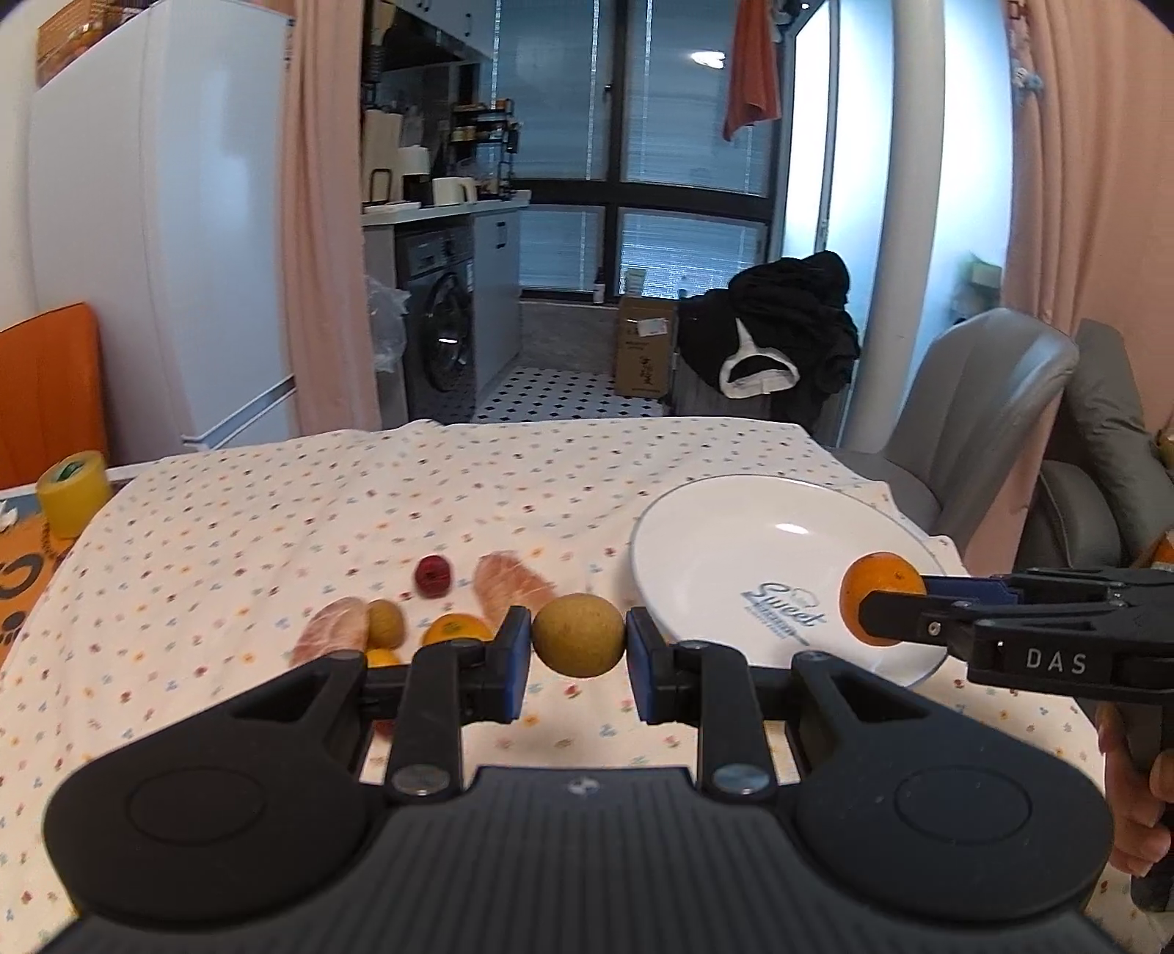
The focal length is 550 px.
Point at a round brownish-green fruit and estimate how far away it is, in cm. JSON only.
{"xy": [580, 635], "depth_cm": 14.4}
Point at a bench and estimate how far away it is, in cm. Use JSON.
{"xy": [219, 530], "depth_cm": 35.5}
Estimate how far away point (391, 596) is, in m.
0.315
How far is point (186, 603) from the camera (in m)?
0.283
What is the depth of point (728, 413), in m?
1.253
